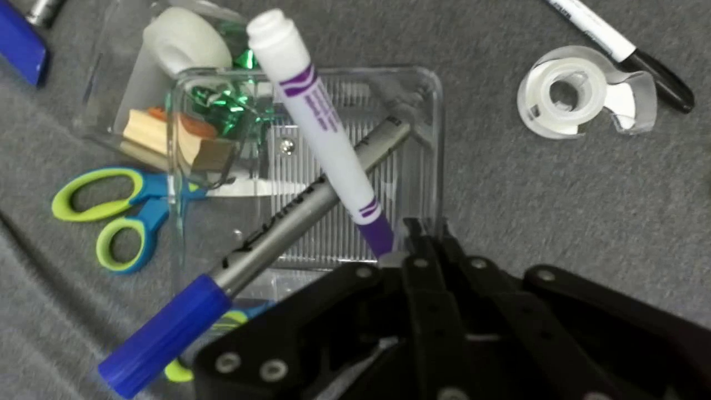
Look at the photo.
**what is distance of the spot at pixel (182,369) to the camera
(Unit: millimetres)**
roughly 308 mm

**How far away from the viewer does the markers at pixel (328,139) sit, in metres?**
roughly 0.139 m

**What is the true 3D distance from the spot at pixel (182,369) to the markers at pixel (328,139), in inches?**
roughly 10.0 in

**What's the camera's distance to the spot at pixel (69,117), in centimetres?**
roughly 32.2 cm

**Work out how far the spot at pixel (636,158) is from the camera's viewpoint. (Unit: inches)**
roughly 11.0 in

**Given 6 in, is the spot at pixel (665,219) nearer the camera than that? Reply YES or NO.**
NO

